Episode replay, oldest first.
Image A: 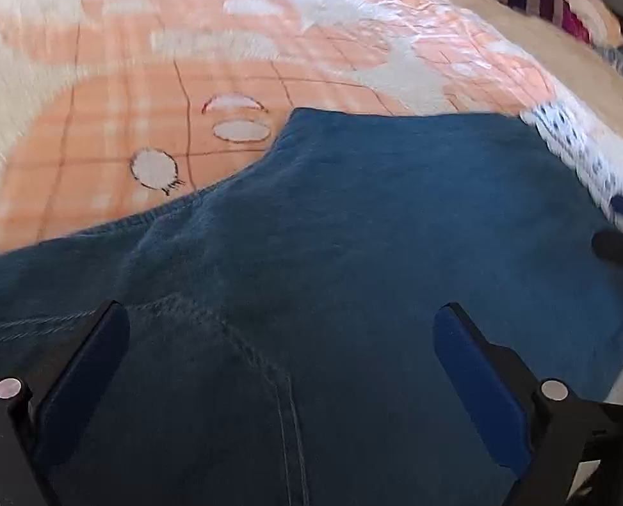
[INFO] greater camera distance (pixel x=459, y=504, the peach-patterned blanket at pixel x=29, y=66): the peach-patterned blanket at pixel x=29, y=66
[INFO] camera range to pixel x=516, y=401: 71 mm
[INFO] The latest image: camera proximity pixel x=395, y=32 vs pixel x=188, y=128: pixel x=188, y=128
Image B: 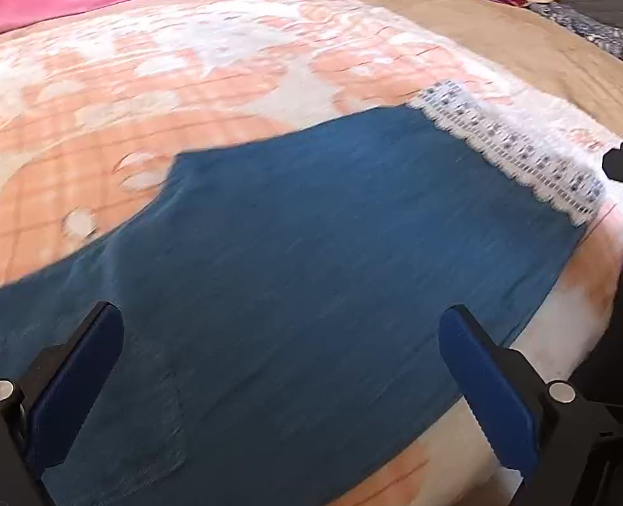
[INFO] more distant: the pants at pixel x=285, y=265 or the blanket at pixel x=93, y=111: the blanket
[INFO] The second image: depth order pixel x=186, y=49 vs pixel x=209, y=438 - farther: pixel x=186, y=49
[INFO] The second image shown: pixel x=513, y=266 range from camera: 248 mm
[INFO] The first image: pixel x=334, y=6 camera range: 402 mm
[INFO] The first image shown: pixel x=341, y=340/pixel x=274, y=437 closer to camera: pixel x=274, y=437
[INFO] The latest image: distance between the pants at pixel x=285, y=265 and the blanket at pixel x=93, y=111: 272 mm
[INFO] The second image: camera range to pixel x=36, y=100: 345 mm
